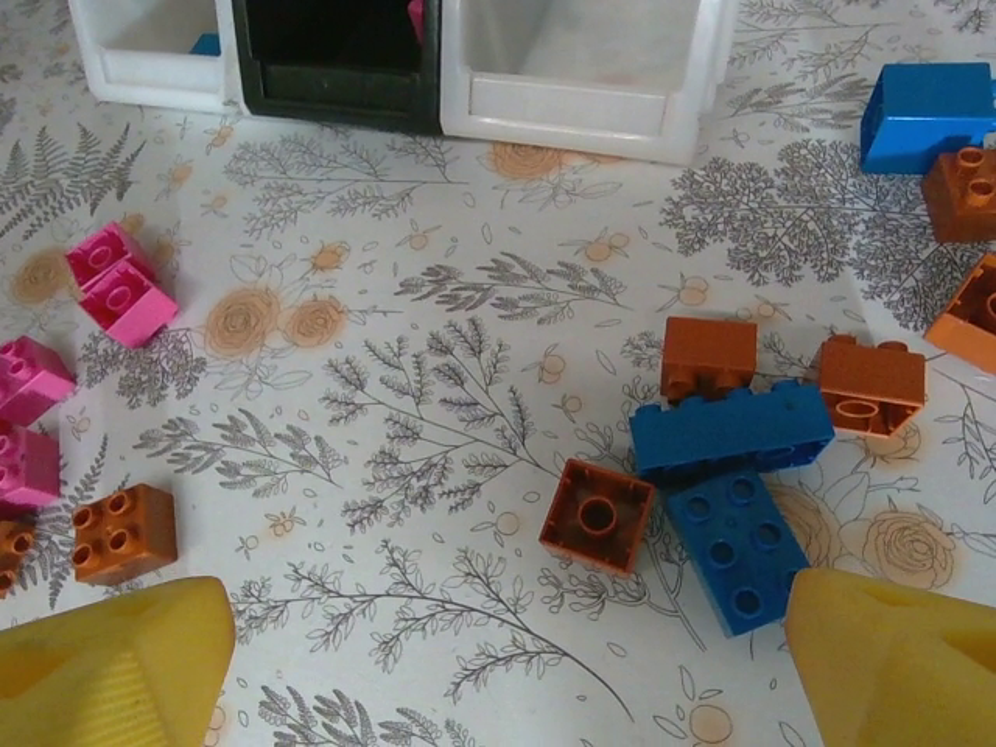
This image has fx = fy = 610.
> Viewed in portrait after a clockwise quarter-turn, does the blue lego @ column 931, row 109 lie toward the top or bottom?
Bottom.
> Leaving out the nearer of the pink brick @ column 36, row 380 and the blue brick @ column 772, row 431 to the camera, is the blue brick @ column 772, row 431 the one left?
No.
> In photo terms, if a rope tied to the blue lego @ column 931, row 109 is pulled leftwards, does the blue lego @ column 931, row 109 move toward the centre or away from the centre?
Toward the centre.
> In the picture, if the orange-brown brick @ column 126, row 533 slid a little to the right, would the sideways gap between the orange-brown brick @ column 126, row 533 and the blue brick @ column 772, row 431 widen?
No.
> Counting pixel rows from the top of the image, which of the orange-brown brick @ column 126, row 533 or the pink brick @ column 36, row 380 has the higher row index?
The orange-brown brick.
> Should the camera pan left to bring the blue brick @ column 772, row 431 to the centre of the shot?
No.
